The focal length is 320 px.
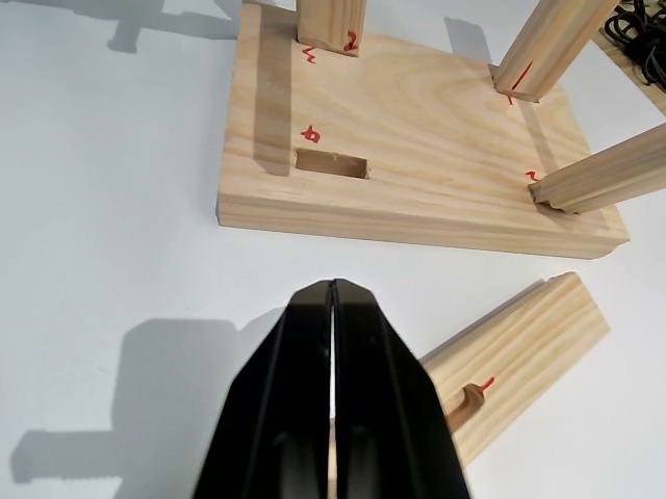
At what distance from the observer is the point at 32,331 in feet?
0.392

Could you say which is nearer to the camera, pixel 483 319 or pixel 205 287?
pixel 205 287

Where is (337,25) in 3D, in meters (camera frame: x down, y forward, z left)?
(-0.134, 0.175, -0.003)

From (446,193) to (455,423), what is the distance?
0.365 feet

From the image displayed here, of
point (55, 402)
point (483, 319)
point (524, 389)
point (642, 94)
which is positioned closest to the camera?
point (55, 402)

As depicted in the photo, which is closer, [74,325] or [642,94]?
[74,325]

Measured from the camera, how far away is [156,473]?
11.4cm

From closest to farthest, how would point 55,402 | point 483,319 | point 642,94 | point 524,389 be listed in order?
point 55,402 → point 524,389 → point 483,319 → point 642,94

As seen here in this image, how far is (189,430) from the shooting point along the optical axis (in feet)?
0.397

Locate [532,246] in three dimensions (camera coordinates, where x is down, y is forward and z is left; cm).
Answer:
(-1.2, 19.4, -12.2)

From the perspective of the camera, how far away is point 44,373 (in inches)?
4.55

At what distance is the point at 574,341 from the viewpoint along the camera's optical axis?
16.2 cm

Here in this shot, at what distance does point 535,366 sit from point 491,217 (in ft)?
0.254

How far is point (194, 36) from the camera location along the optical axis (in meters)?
0.199

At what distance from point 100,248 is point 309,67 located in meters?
0.141

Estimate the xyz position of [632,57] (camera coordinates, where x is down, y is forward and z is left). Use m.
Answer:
(-0.268, 0.392, -0.382)

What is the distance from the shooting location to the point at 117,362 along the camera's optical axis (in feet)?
0.404

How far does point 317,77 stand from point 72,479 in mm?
207

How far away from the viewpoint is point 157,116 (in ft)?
0.557

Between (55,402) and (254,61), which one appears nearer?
(55,402)

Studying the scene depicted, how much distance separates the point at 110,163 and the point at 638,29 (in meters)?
0.623

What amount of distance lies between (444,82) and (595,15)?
84mm

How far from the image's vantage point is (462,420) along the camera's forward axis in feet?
0.441
